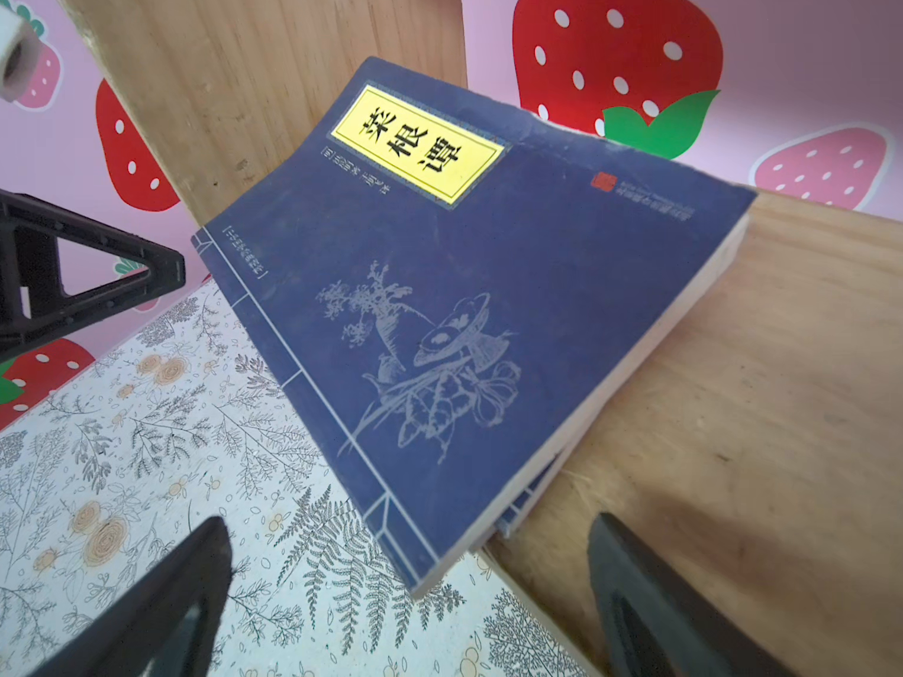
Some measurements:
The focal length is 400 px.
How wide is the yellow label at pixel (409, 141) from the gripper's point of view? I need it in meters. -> 0.030 meters
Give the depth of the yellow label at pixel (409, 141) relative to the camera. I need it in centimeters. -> 17.3 centimeters
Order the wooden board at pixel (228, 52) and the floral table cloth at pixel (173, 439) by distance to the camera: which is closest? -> The wooden board
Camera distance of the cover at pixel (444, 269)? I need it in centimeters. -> 13.8 centimeters
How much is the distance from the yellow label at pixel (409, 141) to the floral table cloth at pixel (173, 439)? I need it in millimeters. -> 404 millimeters
